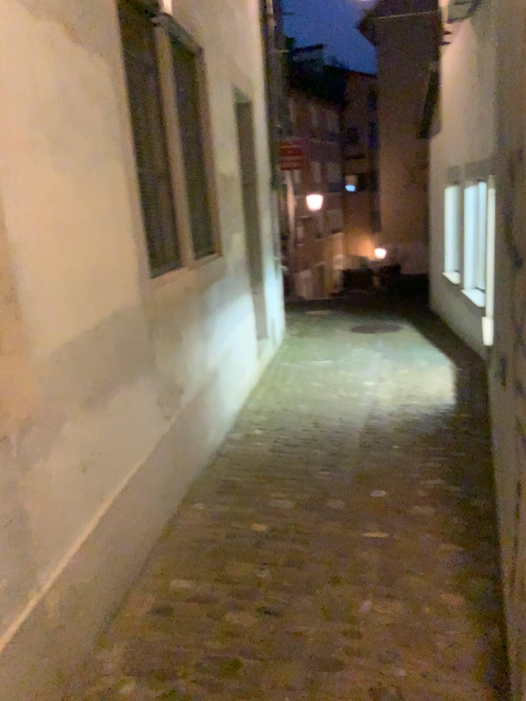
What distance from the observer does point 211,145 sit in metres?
4.20

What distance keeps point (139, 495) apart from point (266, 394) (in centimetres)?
237

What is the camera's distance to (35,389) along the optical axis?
1.57m

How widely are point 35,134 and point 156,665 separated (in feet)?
5.10

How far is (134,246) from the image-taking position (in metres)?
2.49

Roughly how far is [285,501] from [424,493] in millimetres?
652

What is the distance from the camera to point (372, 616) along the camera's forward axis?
187 cm

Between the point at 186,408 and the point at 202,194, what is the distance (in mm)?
1607

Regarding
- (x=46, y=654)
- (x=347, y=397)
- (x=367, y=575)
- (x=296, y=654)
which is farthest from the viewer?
(x=347, y=397)

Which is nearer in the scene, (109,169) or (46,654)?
(46,654)

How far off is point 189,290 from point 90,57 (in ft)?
4.81

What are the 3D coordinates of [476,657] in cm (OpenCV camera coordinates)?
(61, 89, 165)

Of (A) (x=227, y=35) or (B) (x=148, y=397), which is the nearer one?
(B) (x=148, y=397)

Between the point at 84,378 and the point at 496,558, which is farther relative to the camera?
the point at 496,558

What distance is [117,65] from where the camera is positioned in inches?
95.3

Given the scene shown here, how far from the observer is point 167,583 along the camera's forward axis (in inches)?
83.0

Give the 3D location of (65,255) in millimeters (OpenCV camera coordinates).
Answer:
(-602, -271, 1796)

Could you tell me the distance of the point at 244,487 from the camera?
116 inches

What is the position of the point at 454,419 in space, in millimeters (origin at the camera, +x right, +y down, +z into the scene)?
(1225, 484, 3713)

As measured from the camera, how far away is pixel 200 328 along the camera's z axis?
3498 millimetres

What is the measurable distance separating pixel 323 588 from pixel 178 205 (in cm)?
211

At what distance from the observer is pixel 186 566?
2.22 m

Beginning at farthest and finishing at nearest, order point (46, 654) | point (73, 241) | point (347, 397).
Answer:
point (347, 397) > point (73, 241) > point (46, 654)
